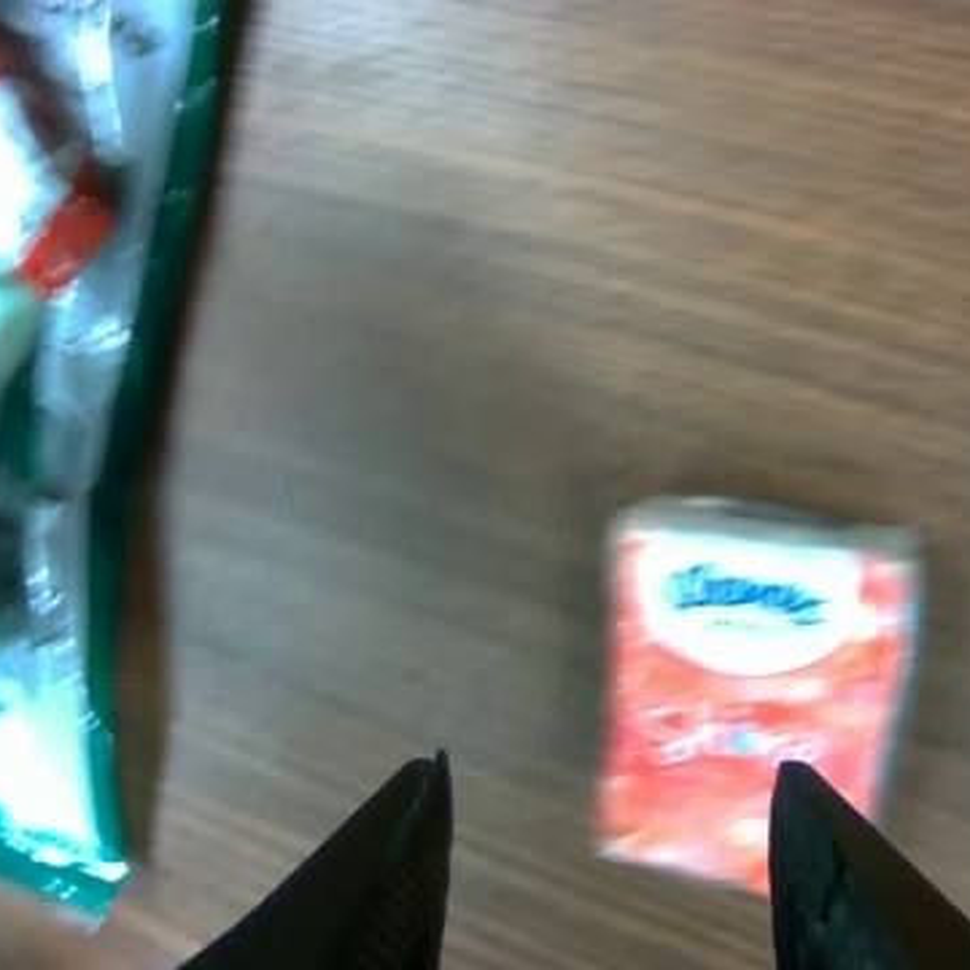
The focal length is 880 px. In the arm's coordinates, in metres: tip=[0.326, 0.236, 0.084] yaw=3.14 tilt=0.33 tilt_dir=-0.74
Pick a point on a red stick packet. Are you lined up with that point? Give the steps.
Red stick packet: pixel (763, 596)
Going straight down, the gripper lands at: (699, 601)
Gap right in the picture ≈ 0.011 m
Gap up in the picture ≈ 0.002 m
Picture right, in the arm's axes = (cos(yaw), sin(yaw)) = (cos(3.14), sin(3.14)) = (-1.000, 0.002)
Picture up, in the arm's axes = (-sin(yaw), cos(yaw)) = (-0.002, -1.000)
Move = gap right × picture right + gap up × picture up = 0.011 × (-1.000, 0.002) + 0.002 × (-0.002, -1.000) = (-0.011, -0.002) m
Goal = tip + move = (0.326, 0.236) + (-0.011, -0.002) = (0.315, 0.234) m
Distance to move = √((-0.011)² + (-0.002)²) = 0.011 m
Lined up (within 0.02 m)? 0.011 < 0.02, so yes
